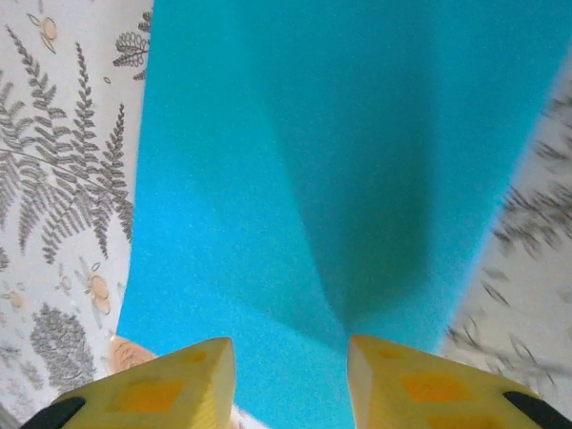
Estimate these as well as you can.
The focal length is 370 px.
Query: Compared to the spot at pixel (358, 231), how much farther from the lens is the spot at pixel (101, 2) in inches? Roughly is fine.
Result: 1 inch.
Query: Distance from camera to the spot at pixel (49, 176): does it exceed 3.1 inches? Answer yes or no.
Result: Yes.
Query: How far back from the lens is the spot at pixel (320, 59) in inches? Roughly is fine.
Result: 3 inches.
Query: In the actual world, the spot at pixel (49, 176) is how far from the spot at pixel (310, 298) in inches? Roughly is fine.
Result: 5 inches.
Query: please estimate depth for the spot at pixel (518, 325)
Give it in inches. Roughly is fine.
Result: 3 inches.
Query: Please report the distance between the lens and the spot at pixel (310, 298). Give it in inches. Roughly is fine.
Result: 4 inches.
